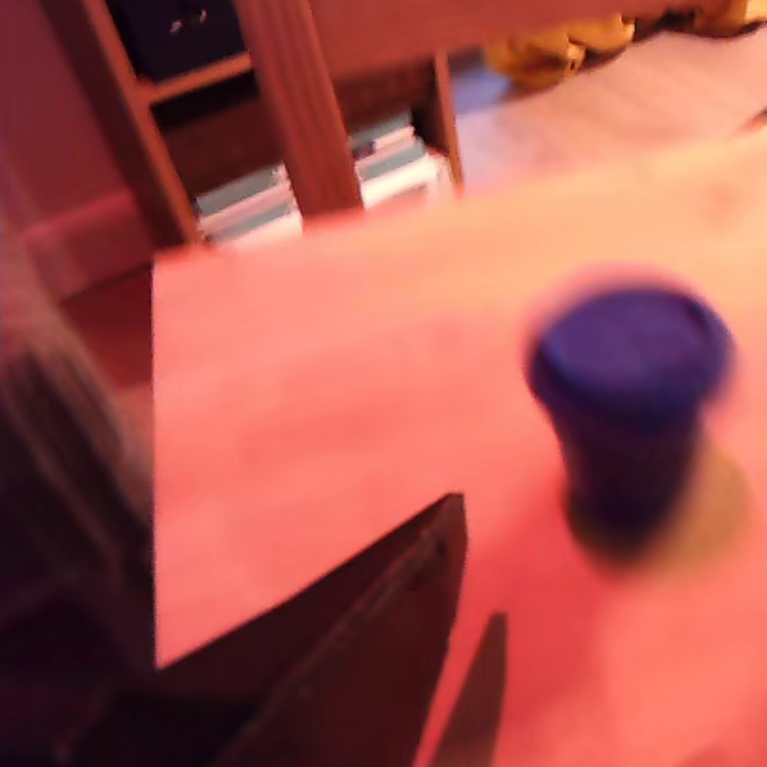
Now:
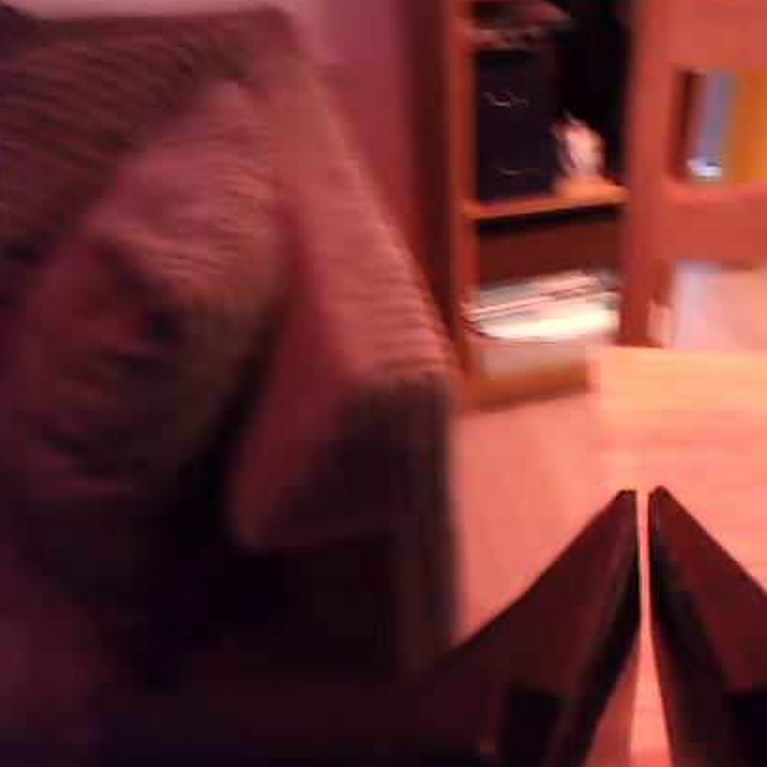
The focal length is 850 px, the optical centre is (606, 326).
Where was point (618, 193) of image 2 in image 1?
hidden
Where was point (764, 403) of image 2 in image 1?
[520, 284]
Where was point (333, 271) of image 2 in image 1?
out of view
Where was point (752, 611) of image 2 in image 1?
on the gripper
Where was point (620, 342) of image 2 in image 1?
[315, 225]
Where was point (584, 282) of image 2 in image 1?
hidden
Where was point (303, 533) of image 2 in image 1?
out of view
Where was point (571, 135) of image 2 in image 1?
out of view
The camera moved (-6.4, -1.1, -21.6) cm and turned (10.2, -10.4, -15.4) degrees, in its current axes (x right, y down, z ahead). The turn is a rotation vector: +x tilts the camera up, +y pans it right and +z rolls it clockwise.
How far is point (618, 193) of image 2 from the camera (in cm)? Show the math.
Match in image 1: hidden, so can't triangulate
Depth by eye ≈ 140.9 cm
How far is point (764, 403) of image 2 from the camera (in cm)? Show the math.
Match in image 1: (520, 284)
Lens distortion: small
Without the rotation = (520, 284) rotated by (-10.2, 10.4, 15.4) degrees = (667, 434)
Parallax in x = 667 - 764 = -97 px
Pixels from centre = 667 - 606 = 61 px
Depth = (focal length × move right - pixels from centre × move ahead) / parallax = (850 × (-6.4) - 61 × (-21.6)) / (-97) = (-5440 - (-1317.6)) / (-97) = -4122.4 / (-97) = 42.5 cm
